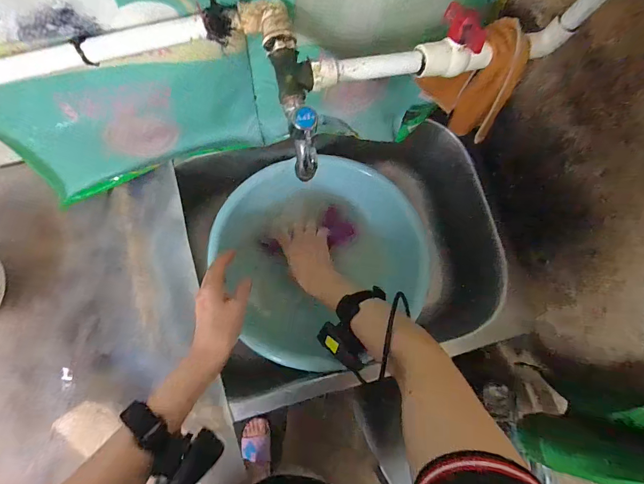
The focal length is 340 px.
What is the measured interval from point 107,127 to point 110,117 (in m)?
0.016

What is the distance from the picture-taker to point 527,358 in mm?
686

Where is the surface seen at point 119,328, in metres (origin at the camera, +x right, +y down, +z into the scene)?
(-0.267, 0.114, 0.447)

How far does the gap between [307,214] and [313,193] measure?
0.126 ft

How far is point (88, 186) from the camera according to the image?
0.464 metres

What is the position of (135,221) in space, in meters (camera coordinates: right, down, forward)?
(-0.262, -0.029, 0.472)

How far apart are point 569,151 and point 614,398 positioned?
1.250 ft

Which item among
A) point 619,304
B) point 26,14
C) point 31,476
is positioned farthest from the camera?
point 619,304

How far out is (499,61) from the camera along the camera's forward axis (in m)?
0.366

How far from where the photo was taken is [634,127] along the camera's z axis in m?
0.355

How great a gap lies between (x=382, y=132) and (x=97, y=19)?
15.27 inches

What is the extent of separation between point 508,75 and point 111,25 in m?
0.399

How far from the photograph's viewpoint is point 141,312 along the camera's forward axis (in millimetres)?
453

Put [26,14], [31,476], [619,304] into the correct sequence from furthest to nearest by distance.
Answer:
1. [619,304]
2. [31,476]
3. [26,14]

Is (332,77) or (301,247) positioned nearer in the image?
(332,77)

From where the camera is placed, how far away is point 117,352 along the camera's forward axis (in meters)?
0.441

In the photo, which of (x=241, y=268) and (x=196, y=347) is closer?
(x=196, y=347)

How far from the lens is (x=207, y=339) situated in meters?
0.376

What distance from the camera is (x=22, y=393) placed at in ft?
1.402

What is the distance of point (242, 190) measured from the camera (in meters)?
0.547

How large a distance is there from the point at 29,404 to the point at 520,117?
0.748m

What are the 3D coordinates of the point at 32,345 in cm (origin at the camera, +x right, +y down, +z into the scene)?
(-37.0, 13.1, 43.2)

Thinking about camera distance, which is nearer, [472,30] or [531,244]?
[472,30]
